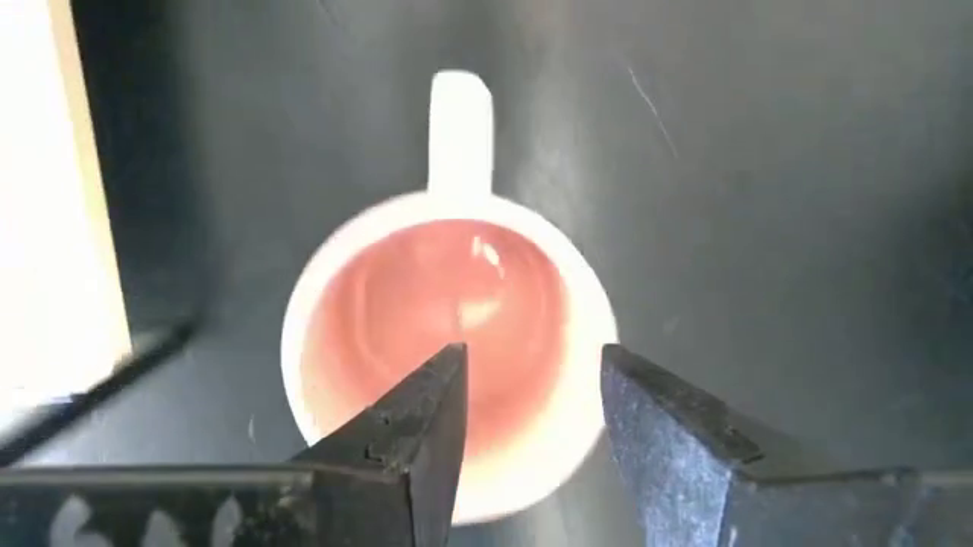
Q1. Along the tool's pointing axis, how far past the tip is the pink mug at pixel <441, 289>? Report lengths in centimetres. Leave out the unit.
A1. 11.0

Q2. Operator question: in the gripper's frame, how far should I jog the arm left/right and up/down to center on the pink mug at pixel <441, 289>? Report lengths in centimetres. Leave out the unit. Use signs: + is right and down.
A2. -3.3, 2.5

